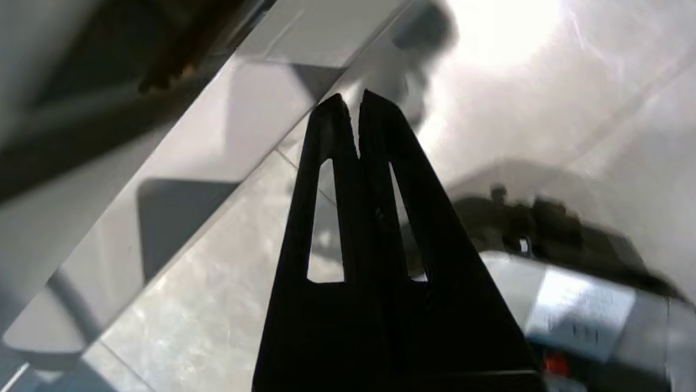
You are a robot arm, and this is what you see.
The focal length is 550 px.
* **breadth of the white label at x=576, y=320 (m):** 0.106
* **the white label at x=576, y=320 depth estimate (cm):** 65.9
